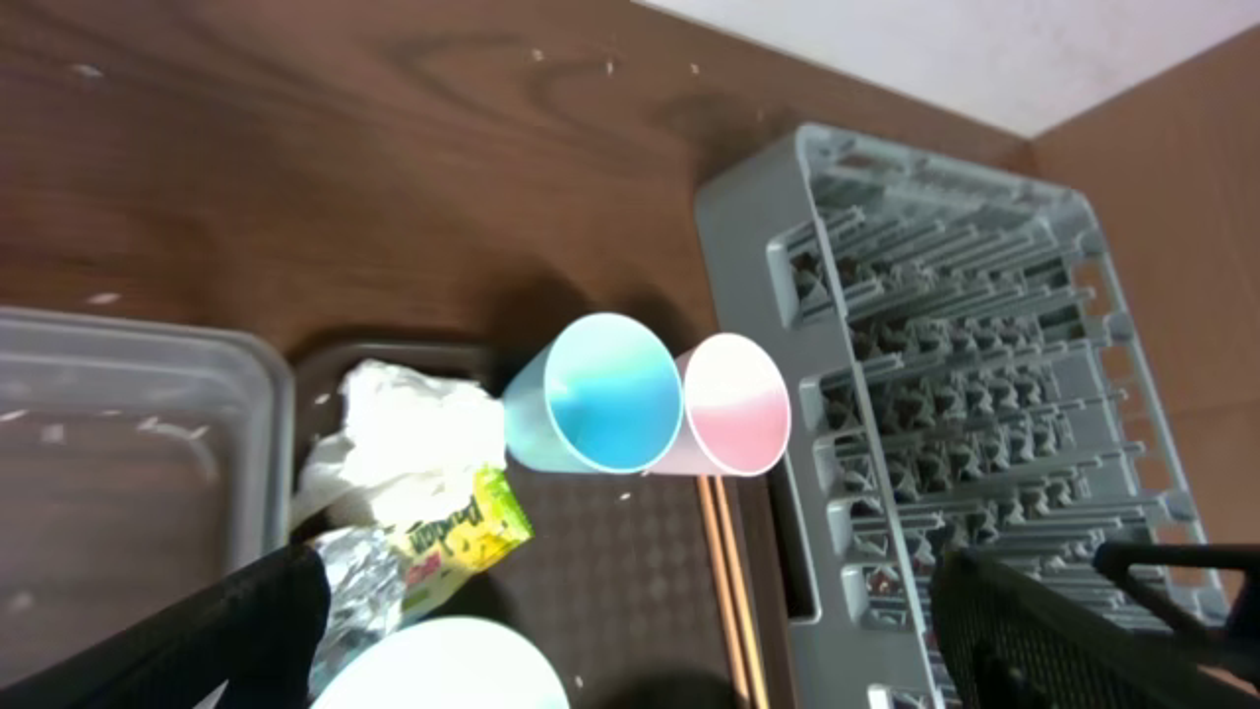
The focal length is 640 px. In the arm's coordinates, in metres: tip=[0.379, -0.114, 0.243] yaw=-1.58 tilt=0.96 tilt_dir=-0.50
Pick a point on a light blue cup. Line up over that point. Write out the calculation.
Light blue cup: pixel (593, 400)
Going straight down, the gripper lands at: (342, 581)
Error right in the image ≈ 0.116 m
Error up in the image ≈ 0.097 m
Image right, in the arm's axes = (cos(yaw), sin(yaw)) = (cos(-1.58), sin(-1.58)) = (-0.009, -1.000)
Image up, in the arm's axes = (-sin(yaw), cos(yaw)) = (1.000, -0.009)
Move = error right × image right + error up × image up = 0.116 × (-0.009, -1.000) + 0.097 × (1.000, -0.009) = (0.096, -0.117) m
Target = tip + move = (0.379, -0.114) + (0.096, -0.117) = (0.475, -0.231) m
Length of the move = √(0.096² + (-0.117)²) = 0.151 m
Lined up already (within 0.02 m)? 0.151 ≥ 0.02, so no
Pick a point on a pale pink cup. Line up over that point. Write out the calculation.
Pale pink cup: pixel (737, 406)
Going straight down, the gripper lands at: (342, 581)
Error right in the image ≈ 0.194 m
Error up in the image ≈ 0.100 m
Image right, in the arm's axes = (cos(yaw), sin(yaw)) = (cos(-1.58), sin(-1.58)) = (-0.009, -1.000)
Image up, in the arm's axes = (-sin(yaw), cos(yaw)) = (1.000, -0.009)
Move = error right × image right + error up × image up = 0.194 × (-0.009, -1.000) + 0.100 × (1.000, -0.009) = (0.098, -0.195) m
Target = tip + move = (0.379, -0.114) + (0.098, -0.195) = (0.477, -0.309) m
Length of the move = √(0.098² + (-0.195)²) = 0.218 m
Lined up already (within 0.02 m)? 0.218 ≥ 0.02, so no
